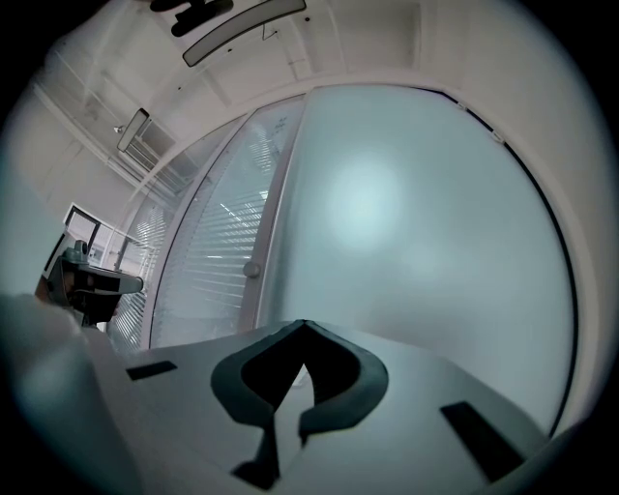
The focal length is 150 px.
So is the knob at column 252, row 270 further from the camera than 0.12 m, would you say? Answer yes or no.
Yes
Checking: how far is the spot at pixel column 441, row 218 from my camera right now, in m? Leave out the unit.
0.247
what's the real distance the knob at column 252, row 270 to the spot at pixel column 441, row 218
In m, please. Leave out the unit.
0.401
